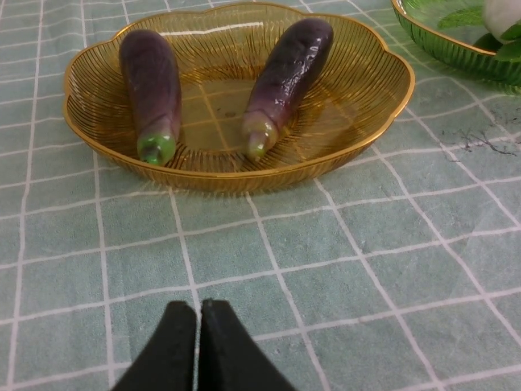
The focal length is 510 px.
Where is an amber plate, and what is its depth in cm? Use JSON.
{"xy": [223, 37], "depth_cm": 45.7}
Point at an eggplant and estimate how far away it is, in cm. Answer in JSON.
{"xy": [296, 60], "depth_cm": 38.6}
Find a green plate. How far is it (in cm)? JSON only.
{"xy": [441, 21], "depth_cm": 48.7}
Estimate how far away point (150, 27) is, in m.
0.453
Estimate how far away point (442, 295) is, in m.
0.264
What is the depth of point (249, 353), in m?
0.090
